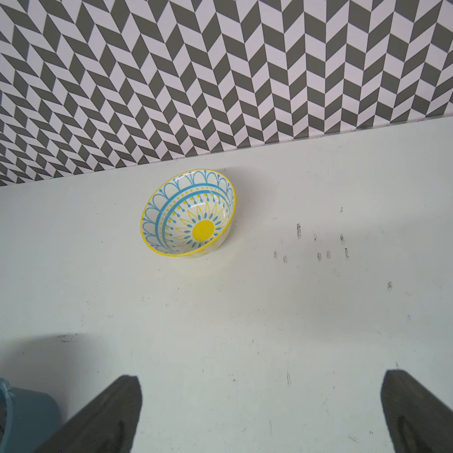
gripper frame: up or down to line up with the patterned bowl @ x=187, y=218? Down
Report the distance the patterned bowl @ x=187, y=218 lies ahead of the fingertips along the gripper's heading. 26.3 centimeters
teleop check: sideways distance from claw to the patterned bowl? Left: 7.9 centimeters
